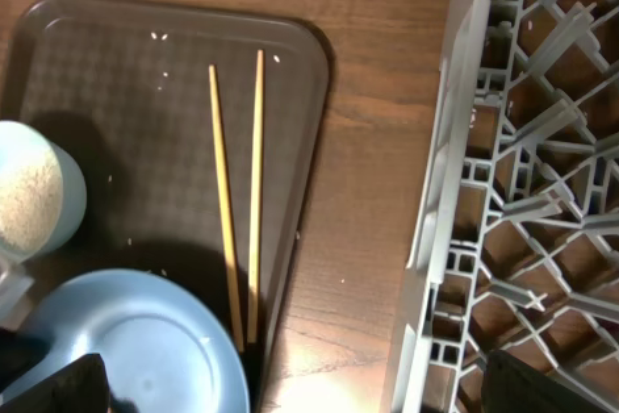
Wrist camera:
Would moving the gripper left in the camera's view bring it closer to the light-blue cup?
Answer:
yes
Would lifting the light-blue cup straight up in the picture leave it on the left side of the image?
Answer:
yes
